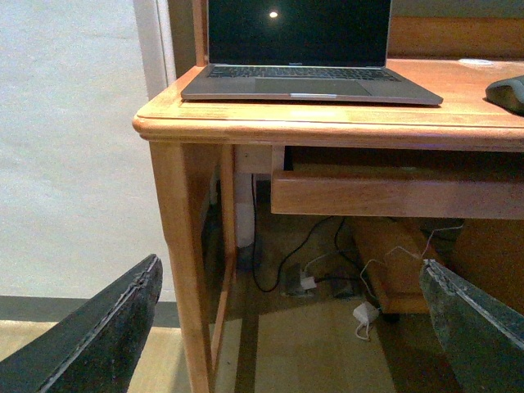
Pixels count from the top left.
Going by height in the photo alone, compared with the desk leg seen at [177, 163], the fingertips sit lower.
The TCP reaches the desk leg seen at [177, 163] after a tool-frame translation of 10.2 cm to the left, 7.6 cm down and 25.9 cm forward.
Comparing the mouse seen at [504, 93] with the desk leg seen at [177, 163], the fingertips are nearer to the desk leg.
